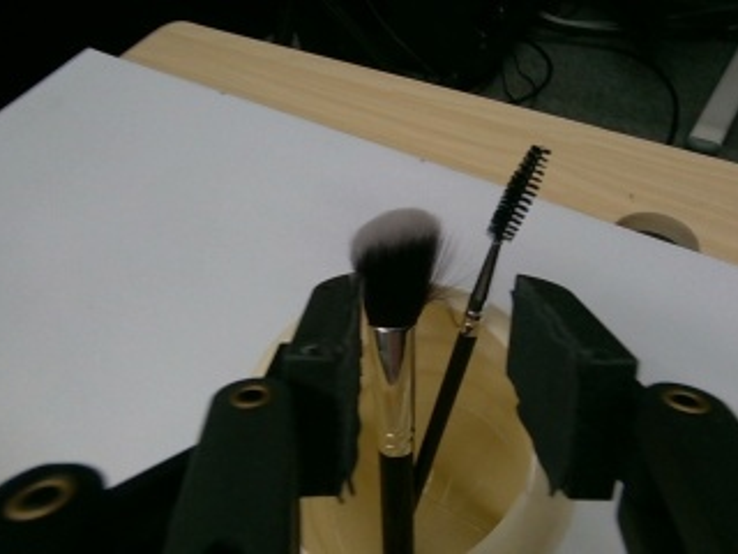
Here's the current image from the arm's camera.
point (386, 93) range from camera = 0.41 m
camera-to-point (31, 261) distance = 0.35 m
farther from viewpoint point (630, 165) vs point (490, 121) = Point (490, 121)
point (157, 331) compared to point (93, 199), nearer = Point (157, 331)
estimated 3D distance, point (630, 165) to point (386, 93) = 0.20 m
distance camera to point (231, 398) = 0.07 m
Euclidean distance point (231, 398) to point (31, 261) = 0.36 m
